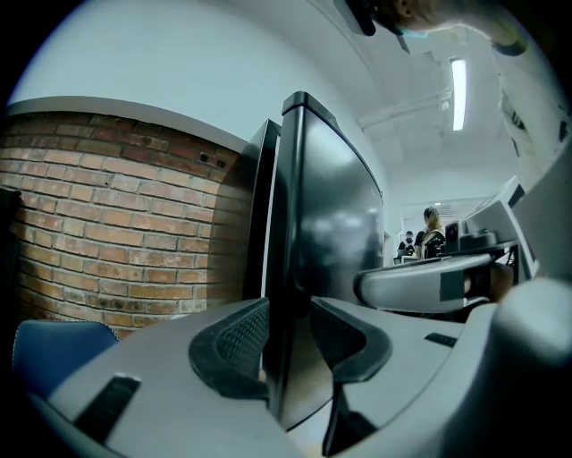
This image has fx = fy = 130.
**Question:** How far from the camera would you say point column 181, row 207 is, in feet?
**Answer:** 1.4 ft

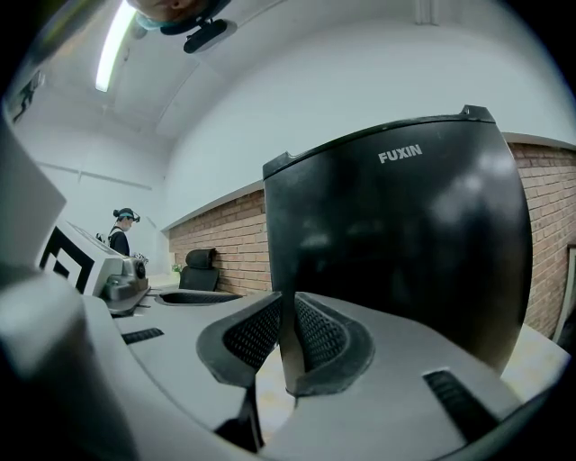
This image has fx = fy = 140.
**Question:** How far from the camera would you say the glossy black fridge door at column 395, row 242 is, in feet?
**Answer:** 0.4 ft

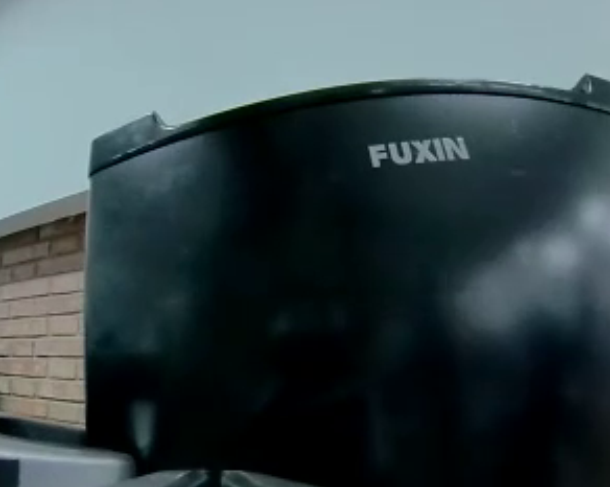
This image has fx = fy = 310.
**Question:** How far from the camera would you say the fridge at column 381, row 339 is, in feet?
**Answer:** 0.5 ft

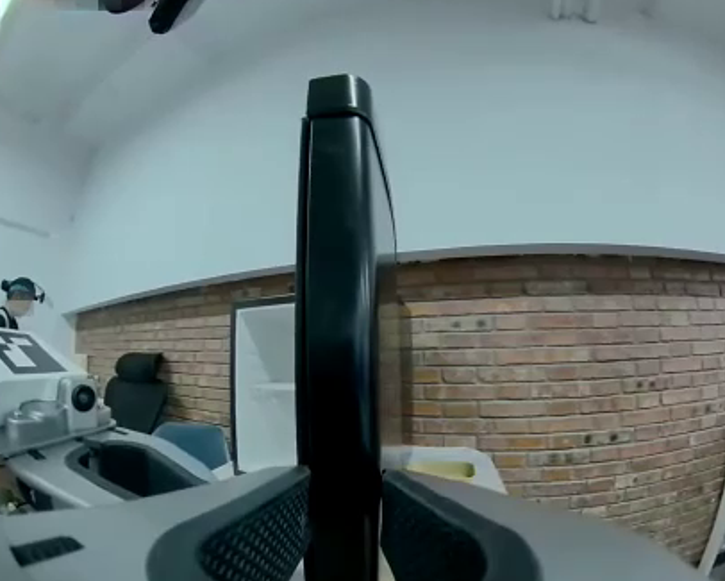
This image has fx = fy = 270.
**Question:** How far from the camera would you say point column 154, row 258 is, in feet?
**Answer:** 4.1 ft

